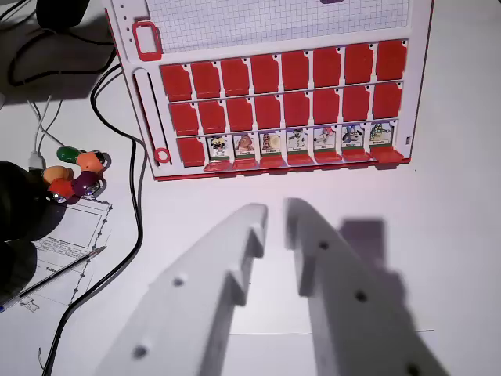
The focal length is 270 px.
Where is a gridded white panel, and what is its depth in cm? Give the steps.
Pixel: (274, 16)
Edge pixels: (156, 26), (404, 26)
Apparent size = 404 - 156 = 248 px
Real size ≈ 23.8 cm
Distance from the camera = focal length · real size / apparent size = 270 · 23.8 / 248 = 25.9 cm
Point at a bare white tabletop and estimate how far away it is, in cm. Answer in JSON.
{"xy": [446, 235], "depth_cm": 29.7}
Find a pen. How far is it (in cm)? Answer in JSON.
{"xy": [61, 271], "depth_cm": 31.5}
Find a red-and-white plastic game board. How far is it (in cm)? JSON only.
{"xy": [282, 86], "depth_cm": 28.8}
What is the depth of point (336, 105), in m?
0.296
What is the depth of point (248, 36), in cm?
26.8
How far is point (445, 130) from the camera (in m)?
0.340
